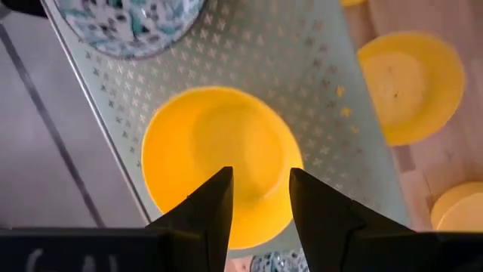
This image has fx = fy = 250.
Query: If the gripper were to line up with the pale green perforated stand near (316, 98), would it shift left or right?
Result: right
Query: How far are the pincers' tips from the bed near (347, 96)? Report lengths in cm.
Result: There isn't a bed in this view.
